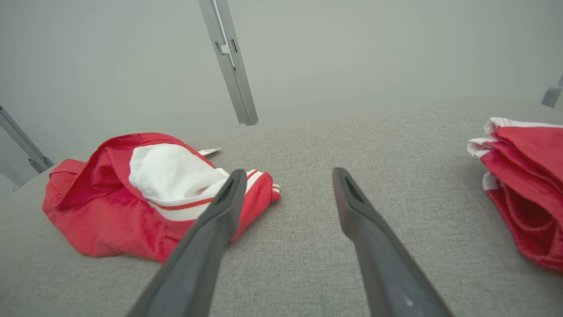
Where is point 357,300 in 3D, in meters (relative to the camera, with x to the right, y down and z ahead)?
(0.055, 0.104, 0.156)

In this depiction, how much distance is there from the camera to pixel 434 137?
290 mm

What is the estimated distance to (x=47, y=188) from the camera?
0.943ft

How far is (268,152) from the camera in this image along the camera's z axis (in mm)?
329

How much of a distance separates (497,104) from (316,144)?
0.31m

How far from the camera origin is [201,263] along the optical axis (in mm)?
64

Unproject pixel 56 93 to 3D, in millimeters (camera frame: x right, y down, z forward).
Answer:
(-844, -241, 772)

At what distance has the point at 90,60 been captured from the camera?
69.5 cm

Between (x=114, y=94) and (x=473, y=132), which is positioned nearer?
(x=473, y=132)

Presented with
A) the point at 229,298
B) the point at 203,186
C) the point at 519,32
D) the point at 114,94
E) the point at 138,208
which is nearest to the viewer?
the point at 229,298

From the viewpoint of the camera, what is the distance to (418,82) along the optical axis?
64.7 centimetres

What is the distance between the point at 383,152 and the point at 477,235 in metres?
0.13

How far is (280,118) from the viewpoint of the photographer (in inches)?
29.74

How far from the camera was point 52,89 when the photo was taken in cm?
76.6

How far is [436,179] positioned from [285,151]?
189 millimetres

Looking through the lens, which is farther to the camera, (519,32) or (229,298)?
(519,32)

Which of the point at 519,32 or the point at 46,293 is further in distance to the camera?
the point at 519,32

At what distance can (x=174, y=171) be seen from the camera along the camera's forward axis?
7.77 inches

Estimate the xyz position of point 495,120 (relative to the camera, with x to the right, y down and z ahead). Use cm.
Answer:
(20.8, -3.6, 20.4)

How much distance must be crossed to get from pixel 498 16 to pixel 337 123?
0.58 metres

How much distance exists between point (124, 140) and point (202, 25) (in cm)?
46.8

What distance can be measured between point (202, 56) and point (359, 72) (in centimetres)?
48.1

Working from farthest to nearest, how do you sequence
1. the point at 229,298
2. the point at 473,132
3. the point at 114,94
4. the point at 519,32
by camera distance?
the point at 114,94 → the point at 519,32 → the point at 473,132 → the point at 229,298
